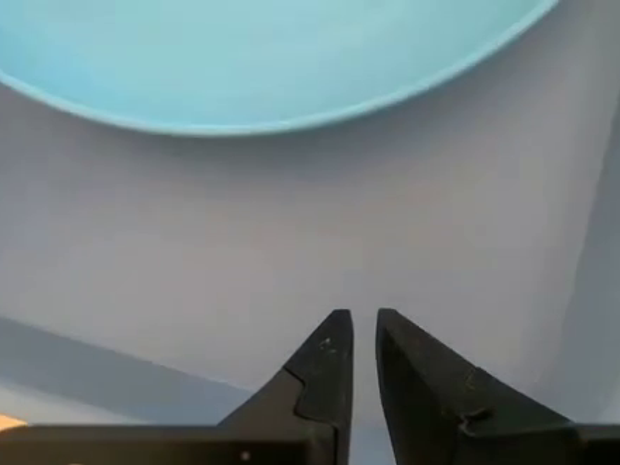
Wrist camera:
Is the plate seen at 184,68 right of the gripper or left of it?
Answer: Left.
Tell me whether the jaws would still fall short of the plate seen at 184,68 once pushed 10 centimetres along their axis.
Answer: No.
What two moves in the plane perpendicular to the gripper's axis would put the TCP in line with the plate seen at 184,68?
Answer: Left: 5.4 centimetres, then up: 6.3 centimetres.
